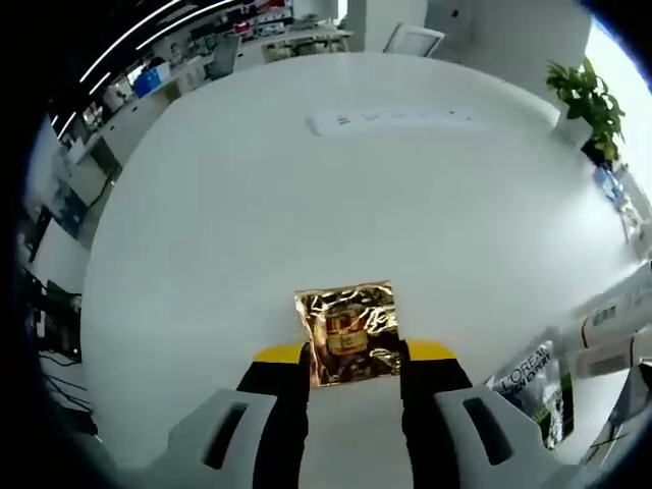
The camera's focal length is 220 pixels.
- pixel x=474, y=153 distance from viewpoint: 23.2 cm
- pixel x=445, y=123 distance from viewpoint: 26.4 cm
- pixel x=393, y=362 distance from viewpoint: 12.2 cm
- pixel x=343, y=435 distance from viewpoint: 10.2 cm
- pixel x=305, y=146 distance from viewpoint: 22.4 cm
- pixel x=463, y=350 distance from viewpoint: 12.7 cm
